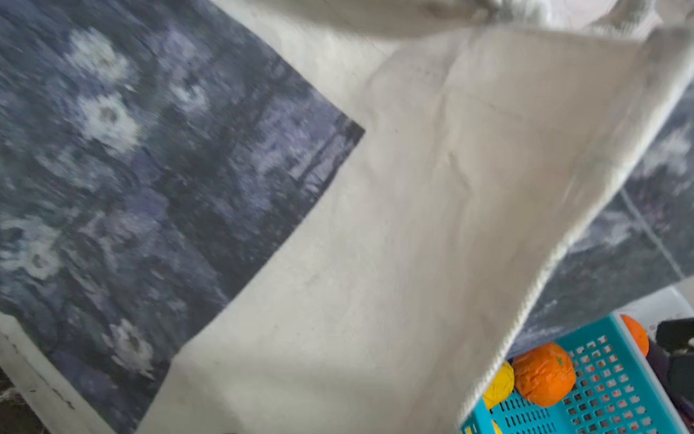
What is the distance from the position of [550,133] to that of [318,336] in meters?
0.104

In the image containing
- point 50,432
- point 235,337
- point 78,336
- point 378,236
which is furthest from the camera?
point 50,432

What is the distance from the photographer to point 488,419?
8.64 inches

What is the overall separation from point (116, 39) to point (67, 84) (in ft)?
0.088

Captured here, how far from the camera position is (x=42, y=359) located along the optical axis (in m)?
0.188

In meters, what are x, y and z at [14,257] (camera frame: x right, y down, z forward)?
(-0.144, 0.018, 0.186)

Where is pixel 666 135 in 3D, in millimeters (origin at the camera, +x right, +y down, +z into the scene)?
(69, -17, 70)

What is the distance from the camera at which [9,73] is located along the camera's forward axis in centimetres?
17.3

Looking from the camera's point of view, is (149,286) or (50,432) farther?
(50,432)

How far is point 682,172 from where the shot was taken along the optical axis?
0.236ft

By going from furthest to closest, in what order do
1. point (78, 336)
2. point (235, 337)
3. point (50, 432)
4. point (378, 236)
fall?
point (50, 432), point (78, 336), point (235, 337), point (378, 236)

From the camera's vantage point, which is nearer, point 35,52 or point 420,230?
point 420,230

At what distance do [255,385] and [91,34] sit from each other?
14.4 centimetres

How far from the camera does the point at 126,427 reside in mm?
173

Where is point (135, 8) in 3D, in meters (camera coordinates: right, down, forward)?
(-0.080, -0.074, 0.164)

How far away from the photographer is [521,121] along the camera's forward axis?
0.095m

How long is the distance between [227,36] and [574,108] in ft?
0.438

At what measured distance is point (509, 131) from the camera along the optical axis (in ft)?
0.321

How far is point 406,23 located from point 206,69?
0.277 ft

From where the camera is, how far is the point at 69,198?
0.585ft

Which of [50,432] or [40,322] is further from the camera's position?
[50,432]

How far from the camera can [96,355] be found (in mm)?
178
